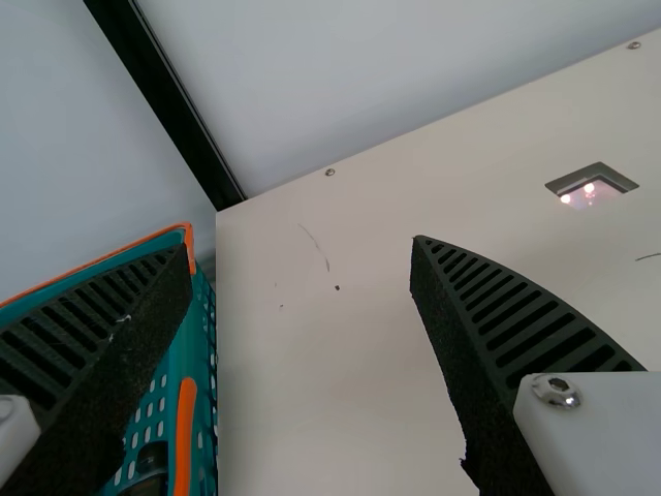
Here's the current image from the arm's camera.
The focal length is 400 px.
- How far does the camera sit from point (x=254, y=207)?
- Its depth is about 52.8 cm.
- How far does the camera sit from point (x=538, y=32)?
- Its depth is about 55.8 cm.
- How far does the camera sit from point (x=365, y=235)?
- Its depth is about 43.1 cm.
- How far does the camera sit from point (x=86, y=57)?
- Its depth is about 44.7 cm.
